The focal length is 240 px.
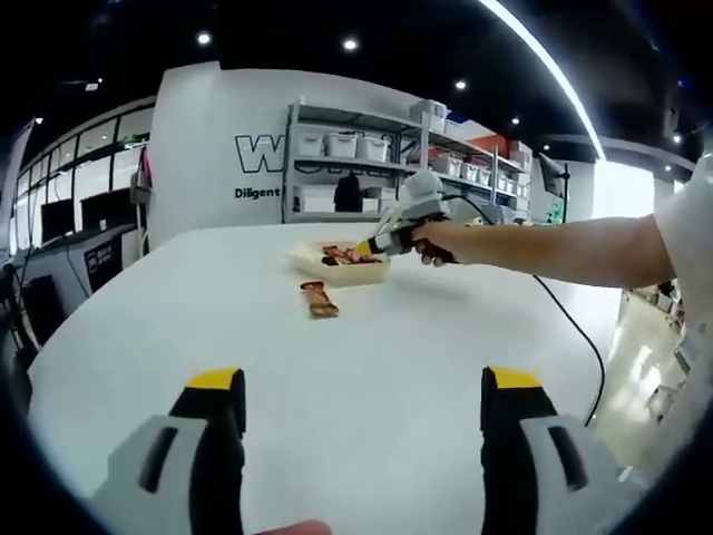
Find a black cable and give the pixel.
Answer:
(576, 327)

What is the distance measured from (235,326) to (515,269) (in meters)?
0.365

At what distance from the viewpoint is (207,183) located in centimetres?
200.9

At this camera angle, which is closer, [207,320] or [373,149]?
[207,320]

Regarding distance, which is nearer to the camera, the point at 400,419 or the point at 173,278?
the point at 400,419

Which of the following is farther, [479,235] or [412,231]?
[412,231]

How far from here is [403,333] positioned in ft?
0.854

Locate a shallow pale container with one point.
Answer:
(339, 265)

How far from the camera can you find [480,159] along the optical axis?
3388 mm

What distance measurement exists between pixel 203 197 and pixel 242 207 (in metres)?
0.477

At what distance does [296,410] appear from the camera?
5.80 inches

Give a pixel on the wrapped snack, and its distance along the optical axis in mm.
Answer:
(319, 299), 306 mm

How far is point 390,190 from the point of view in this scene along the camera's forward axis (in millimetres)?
2643

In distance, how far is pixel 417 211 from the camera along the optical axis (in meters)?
0.349

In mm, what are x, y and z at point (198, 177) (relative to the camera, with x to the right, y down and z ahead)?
(-1718, -956, 1928)

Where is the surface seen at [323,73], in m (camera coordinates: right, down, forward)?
(-0.470, -2.466, 2.192)

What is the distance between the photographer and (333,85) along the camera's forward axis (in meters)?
2.306

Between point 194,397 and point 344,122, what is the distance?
115.21 inches

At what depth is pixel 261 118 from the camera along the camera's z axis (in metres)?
2.077

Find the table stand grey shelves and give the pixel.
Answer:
(379,157)

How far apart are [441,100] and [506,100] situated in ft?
3.896
